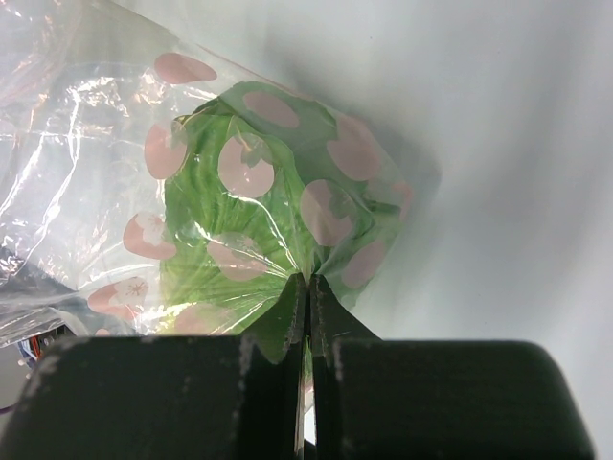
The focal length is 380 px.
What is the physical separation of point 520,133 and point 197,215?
0.163m

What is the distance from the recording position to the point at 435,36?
195mm

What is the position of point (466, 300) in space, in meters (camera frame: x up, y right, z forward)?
(-0.038, 0.081, 0.214)

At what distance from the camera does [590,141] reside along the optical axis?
171 millimetres

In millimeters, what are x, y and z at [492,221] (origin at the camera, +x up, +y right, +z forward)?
(5, 88, 198)

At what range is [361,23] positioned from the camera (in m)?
0.213

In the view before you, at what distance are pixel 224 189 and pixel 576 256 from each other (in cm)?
17.1

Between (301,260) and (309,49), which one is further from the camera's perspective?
(309,49)

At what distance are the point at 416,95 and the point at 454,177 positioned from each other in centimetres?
4.9

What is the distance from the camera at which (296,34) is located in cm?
23.5

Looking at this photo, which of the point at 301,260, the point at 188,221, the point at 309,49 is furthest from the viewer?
the point at 309,49

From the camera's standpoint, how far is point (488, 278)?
0.673ft

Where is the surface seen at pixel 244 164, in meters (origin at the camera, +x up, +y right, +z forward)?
(0.032, -0.037, 0.182)

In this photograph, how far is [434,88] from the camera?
200 mm

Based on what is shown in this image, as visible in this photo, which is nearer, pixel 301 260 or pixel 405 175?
pixel 301 260

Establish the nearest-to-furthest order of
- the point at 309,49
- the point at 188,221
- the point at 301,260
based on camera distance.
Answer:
the point at 301,260 < the point at 188,221 < the point at 309,49

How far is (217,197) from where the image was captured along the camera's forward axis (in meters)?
0.188

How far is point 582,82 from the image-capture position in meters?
0.168

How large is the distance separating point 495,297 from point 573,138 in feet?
0.283

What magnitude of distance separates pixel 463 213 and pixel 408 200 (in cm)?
3.0

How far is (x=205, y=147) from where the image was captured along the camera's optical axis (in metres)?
0.189

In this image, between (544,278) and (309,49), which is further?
(309,49)
